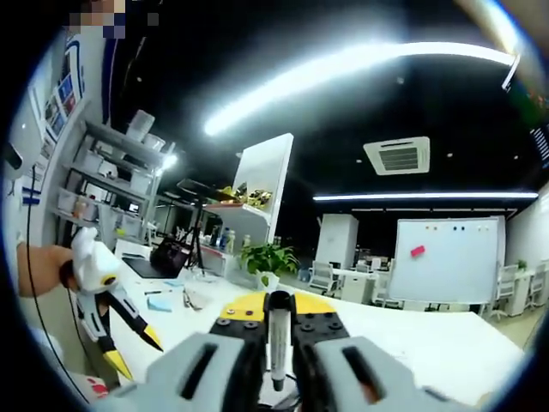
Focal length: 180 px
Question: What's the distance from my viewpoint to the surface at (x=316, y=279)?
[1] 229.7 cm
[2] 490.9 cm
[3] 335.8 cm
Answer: 3

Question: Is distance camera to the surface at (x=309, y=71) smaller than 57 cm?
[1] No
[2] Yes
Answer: 1

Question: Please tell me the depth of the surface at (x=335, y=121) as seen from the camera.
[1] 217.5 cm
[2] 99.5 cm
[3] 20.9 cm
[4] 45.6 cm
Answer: 1

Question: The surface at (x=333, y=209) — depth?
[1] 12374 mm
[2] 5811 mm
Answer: 2

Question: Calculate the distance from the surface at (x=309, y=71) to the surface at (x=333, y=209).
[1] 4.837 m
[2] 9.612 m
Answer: 1

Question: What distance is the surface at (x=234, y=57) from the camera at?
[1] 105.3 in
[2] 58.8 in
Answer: 2

